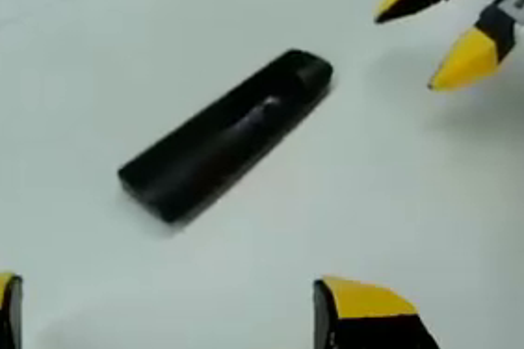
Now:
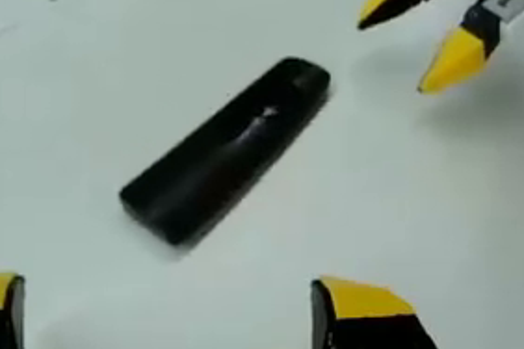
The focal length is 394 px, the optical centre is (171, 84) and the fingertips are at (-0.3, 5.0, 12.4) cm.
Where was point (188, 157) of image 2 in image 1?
[187, 141]
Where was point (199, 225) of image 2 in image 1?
[194, 205]
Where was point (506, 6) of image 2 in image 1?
[522, 8]
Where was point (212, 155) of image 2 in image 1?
[210, 140]
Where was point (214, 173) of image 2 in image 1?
[211, 159]
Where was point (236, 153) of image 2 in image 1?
[235, 139]
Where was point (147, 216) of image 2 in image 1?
[144, 195]
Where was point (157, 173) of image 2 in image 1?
[155, 155]
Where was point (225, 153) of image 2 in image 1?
[224, 139]
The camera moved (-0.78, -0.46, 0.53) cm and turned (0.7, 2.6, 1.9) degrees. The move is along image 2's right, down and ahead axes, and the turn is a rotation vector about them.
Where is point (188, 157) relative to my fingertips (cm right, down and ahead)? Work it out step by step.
In image 1: (187, 141)
Lens distortion: small
Without the rotation = (187, 141) rotated by (-0.7, -2.6, -1.9) degrees = (171, 146)
Shift in x = 171 - 188 = -17 px
Pixels from centre = 171 - 171 = 0 px
Depth = (focal length * move right - pixels from centre * move ahead) / shift = (394 * (-0.78) - 0 * 0.53) / (-17) = (-307.32 - 0) / (-17) = -307.32 / (-17) = 18.1 cm
Right of the camera = (x - centre x) * depth / focal length = (188 - 171) * 18.1 / 394 = 0.8 cm
Down from the camera = (y - centre y) * depth / focal length = (157 - 84) * 18.1 / 394 = 3.4 cm
Offset = (right, down, depth) - fingertips = (0.8, 3.4, 18.1) - (-0.3, 5.0, 12.4) = (1.1, -1.6, 5.7) cm
If I closed now, would that point be between the fingertips? no
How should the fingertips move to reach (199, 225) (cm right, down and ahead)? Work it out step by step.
In image 1: (194, 205)
Lens distortion: small
Without the rotation = (194, 205) rotated by (-0.7, -2.6, -1.9) degrees = (180, 210)
Shift in x = 180 - 199 = -19 px
Pixels from centre = 180 - 171 = 9 px
Depth = (focal length * move right - pixels from centre * move ahead) / shift = (394 * (-0.78) - 9 * 0.53) / (-19) = (-307.32 - 4.77) / (-19) = -312.09 / (-19) = 16.4 cm
Right of the camera ≈ 1.2 cm
Down from the camera ≈ 6.2 cm
Offset = (right, down, depth) - fingertips = (1.2, 6.2, 16.4) - (-0.3, 5.0, 12.4) = (1.5, 1.2, 4.0) cm
If I closed now, would that point be between the fingertips? no
